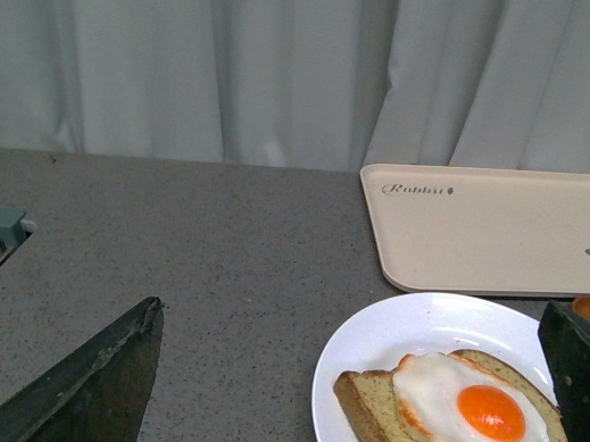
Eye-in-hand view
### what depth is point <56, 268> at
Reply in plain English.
About 460 millimetres.

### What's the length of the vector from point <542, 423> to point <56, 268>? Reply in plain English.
Somewhere around 445 millimetres.

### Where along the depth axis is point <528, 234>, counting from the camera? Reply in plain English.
Roughly 547 millimetres from the viewpoint.

